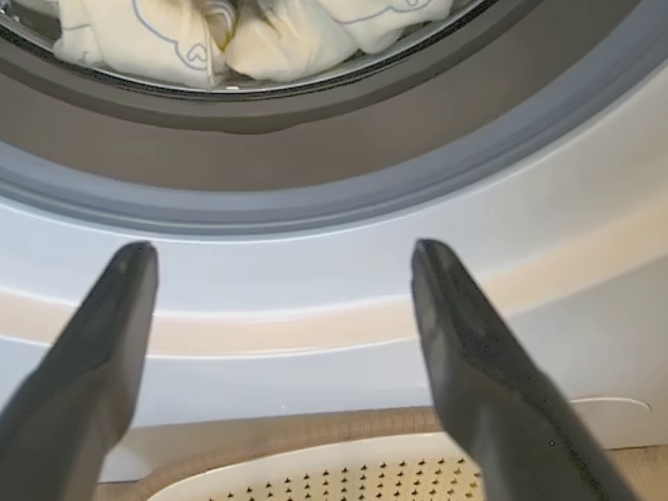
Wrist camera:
the surface at (x=329, y=177) / the surface at (x=155, y=204) distance (millimetres) ... 73
the surface at (x=264, y=338) farther than the surface at (x=290, y=171) by (millimetres) ... 66
point-to-point distance the surface at (x=237, y=286)–the surface at (x=182, y=81) (millimetres) ... 102
the surface at (x=329, y=177) camera depth (millimetres) ... 272
